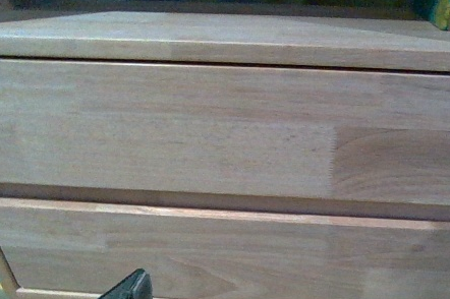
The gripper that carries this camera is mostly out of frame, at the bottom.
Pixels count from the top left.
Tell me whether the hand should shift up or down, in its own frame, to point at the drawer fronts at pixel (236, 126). down
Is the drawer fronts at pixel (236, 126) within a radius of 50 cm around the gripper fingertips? yes
